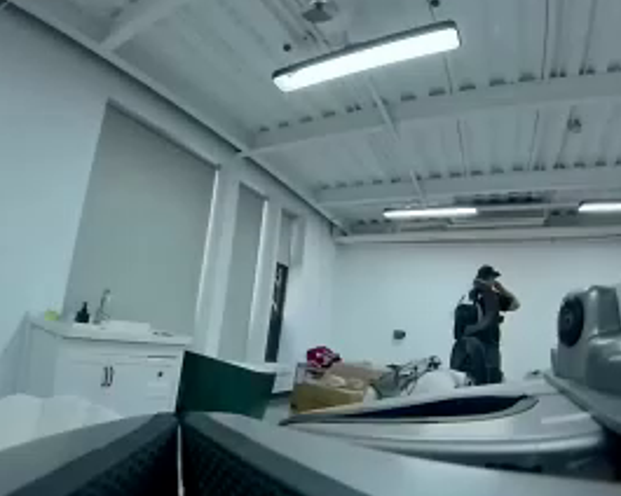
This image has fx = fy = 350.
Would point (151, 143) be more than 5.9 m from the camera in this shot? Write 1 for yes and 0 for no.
0
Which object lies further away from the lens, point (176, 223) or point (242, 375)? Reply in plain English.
Point (176, 223), by depth.
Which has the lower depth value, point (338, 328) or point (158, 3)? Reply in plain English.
Point (158, 3) is closer.
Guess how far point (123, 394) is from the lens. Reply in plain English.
1.77 m, roughly.
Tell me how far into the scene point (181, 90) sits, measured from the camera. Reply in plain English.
Around 2.63 m.
